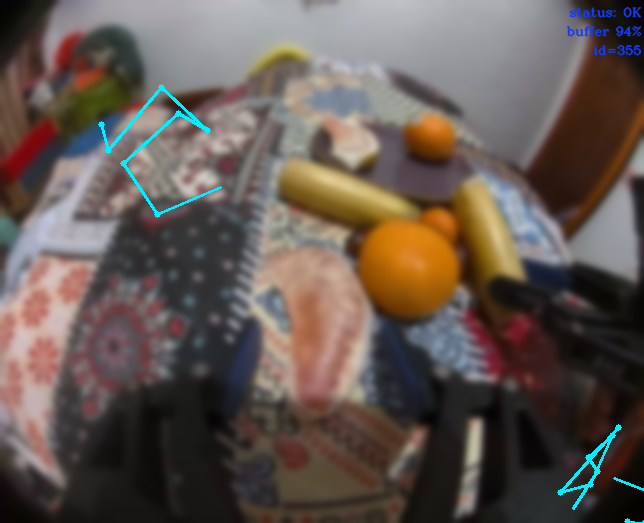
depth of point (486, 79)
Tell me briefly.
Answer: About 104.3 cm.
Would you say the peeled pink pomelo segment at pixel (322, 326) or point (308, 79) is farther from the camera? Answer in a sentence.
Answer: The more distant is point (308, 79).
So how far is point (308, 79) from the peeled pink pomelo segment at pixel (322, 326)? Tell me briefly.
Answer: Roughly 50.9 cm in a straight line.
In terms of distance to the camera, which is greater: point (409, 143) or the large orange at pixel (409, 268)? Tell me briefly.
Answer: point (409, 143)
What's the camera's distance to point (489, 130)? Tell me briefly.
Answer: Looks like 140.1 cm.
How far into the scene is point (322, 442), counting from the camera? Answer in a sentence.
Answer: It's roughly 8.8 cm from the lens.
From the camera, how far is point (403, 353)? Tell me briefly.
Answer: About 8.7 cm from the camera.
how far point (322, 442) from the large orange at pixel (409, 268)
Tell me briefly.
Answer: roughly 9.5 cm
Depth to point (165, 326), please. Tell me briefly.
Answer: 11.0 cm from the camera.
